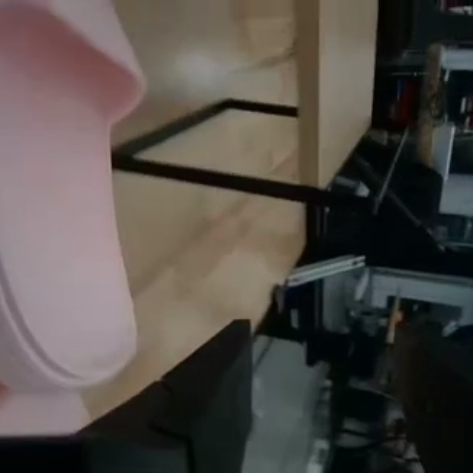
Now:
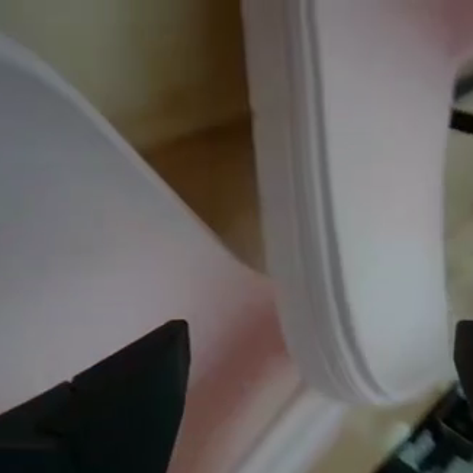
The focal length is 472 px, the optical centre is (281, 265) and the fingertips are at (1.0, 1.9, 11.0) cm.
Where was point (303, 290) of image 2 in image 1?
out of view
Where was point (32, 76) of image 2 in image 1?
out of view
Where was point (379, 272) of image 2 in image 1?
[56, 281]
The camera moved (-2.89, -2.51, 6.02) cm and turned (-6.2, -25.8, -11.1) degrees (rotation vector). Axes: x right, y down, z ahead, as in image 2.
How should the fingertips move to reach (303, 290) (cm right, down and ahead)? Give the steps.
In image 1: out of view, so can't triangulate
Depth by eye ≈ 13.1 cm
Right of the camera = (x - centre x) * depth / focal length = (303 - 281) * 13.1 / 472 = 0.6 cm
Down from the camera = (y - centre y) * depth / focal length = (290 - 265) * 13.1 / 472 = 0.7 cm
Offset = (right, down, depth) - fingertips = (0.6, 0.7, 13.1) - (1.0, 1.9, 11.0) = (-0.4, -1.2, 2.1) cm
Would closing now pinch that exact spot? no
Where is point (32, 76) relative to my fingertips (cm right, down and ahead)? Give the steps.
In image 1: out of view, so can't triangulate
Depth by eye ≈ 11.5 cm
Right of the camera = (x - centre x) * depth / focal length = (32 - 281) * 11.5 / 472 = -6.1 cm
Down from the camera = (y - centre y) * depth / focal length = (76 - 265) * 11.5 / 472 = -4.6 cm
Offset = (right, down, depth) - fingertips = (-6.1, -4.6, 11.5) - (1.0, 1.9, 11.0) = (-7.1, -6.5, 0.5) cm
Would closing now pinch that exact spot? no
